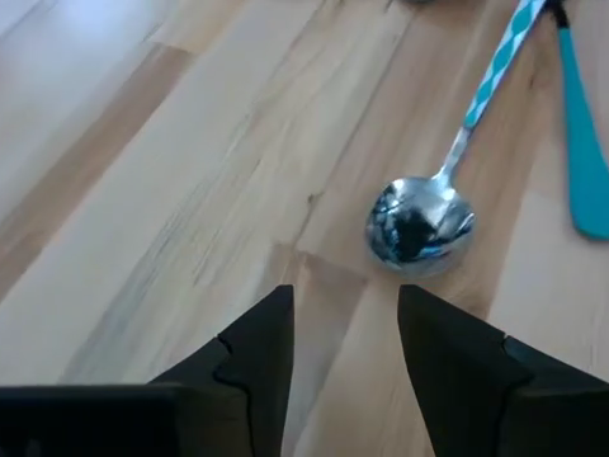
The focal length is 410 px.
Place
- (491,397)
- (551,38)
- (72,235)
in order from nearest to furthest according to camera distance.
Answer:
(491,397) → (72,235) → (551,38)

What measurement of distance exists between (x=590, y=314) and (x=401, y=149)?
9.5 cm

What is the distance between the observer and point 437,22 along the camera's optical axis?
21.8 centimetres

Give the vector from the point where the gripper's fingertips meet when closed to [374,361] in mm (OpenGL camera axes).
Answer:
(12, -25, -30)

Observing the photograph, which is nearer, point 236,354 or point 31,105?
point 236,354

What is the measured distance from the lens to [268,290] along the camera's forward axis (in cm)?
15.6

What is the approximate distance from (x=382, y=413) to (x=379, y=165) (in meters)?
0.099

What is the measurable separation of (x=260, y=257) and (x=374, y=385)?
0.064 meters

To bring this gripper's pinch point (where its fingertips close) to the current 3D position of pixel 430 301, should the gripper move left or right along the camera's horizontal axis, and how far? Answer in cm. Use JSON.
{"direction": "right", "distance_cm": 1.7}

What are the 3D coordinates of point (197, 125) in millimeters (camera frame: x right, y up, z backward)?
(-52, 50, -200)

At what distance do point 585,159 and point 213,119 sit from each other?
16.5cm

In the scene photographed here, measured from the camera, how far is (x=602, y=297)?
5.58 inches

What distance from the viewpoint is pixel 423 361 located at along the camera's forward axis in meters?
0.089

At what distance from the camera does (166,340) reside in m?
0.150

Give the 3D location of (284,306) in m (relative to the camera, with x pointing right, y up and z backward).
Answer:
(-0.004, -0.017, -0.091)

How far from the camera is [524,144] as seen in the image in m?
0.176

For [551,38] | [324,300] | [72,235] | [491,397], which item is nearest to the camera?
[491,397]

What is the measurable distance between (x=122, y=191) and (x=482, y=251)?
155 mm

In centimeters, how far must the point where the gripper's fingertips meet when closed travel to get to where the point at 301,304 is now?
4.5

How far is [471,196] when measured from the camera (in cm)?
16.6

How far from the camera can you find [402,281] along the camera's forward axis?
0.152m

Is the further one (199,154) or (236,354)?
(199,154)

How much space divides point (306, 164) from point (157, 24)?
0.453 ft

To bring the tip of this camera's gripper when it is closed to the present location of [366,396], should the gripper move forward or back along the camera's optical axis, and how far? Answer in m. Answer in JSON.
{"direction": "forward", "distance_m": 0.025}

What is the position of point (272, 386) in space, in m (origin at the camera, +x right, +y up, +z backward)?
(-0.006, -0.028, -0.074)

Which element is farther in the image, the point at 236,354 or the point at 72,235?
the point at 72,235

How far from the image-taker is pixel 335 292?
6.01 inches
